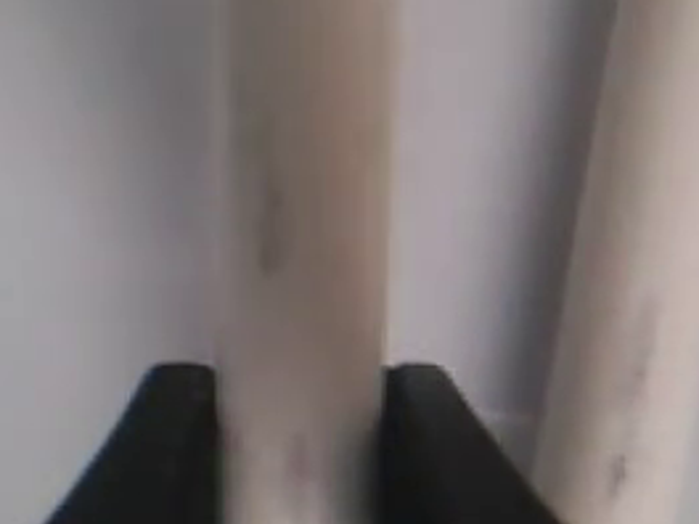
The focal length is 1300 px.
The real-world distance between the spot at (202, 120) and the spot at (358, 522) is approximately 5.0 centimetres.
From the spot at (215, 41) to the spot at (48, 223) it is 3.0 centimetres.
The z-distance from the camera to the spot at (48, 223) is 14.7 centimetres.
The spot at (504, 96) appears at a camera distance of 13.6 centimetres.
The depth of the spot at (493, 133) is 13.7 centimetres.
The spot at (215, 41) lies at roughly 13.5 centimetres from the camera.
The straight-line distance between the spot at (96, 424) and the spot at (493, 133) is 5.7 centimetres.
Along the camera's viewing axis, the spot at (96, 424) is 15.2 centimetres out.
